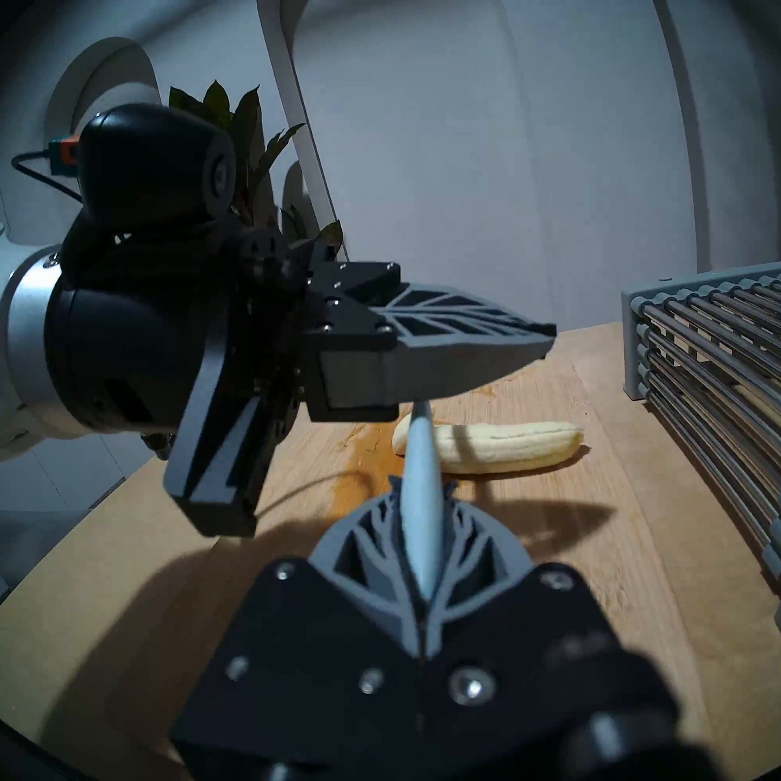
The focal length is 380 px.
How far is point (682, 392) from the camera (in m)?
0.230
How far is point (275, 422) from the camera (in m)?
0.123
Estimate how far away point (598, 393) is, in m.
0.328
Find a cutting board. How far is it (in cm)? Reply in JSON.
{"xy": [604, 545], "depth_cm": 17.0}
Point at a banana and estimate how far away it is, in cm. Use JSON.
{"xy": [494, 448], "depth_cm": 23.0}
